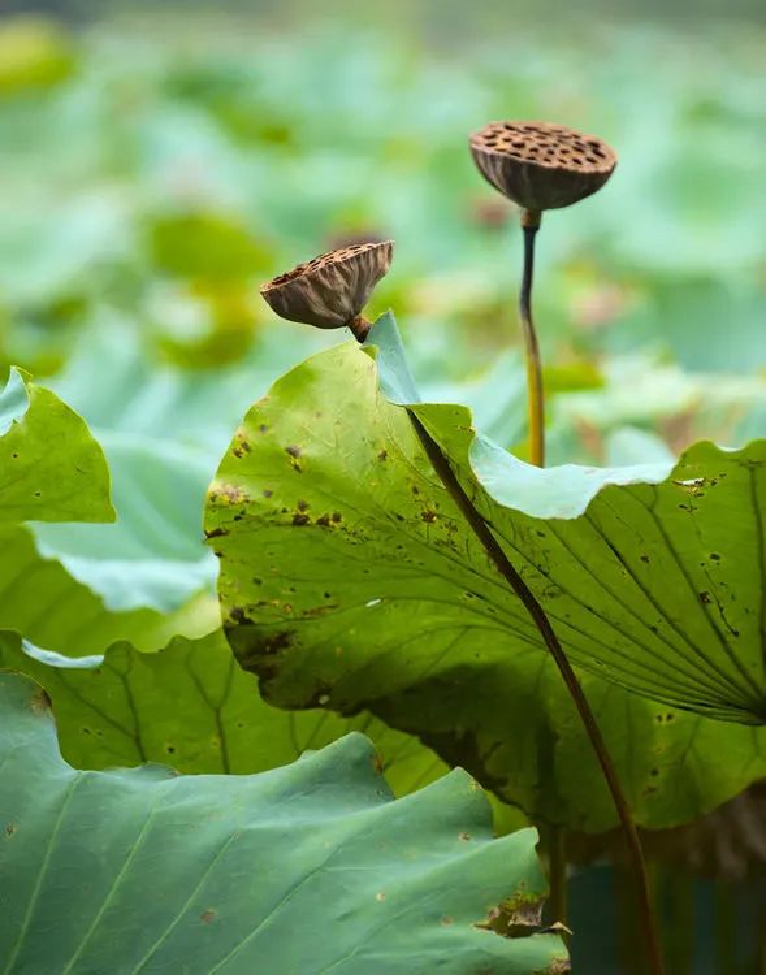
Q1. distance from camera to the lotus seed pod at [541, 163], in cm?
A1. 157.9 cm.

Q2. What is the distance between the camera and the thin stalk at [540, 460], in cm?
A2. 178.8 cm.

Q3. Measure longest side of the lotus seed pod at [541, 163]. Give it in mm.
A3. 95 mm.

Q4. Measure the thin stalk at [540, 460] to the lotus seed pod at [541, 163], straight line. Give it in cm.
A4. 28.6 cm.

